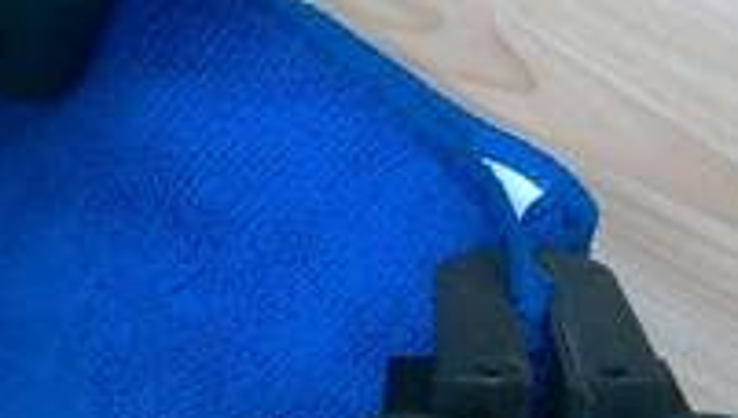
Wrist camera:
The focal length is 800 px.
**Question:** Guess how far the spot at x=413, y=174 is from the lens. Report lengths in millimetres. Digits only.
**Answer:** 125

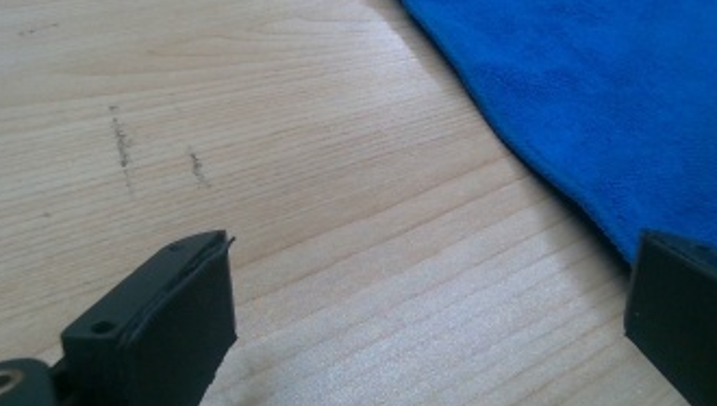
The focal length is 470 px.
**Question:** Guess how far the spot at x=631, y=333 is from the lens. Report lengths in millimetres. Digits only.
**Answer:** 94

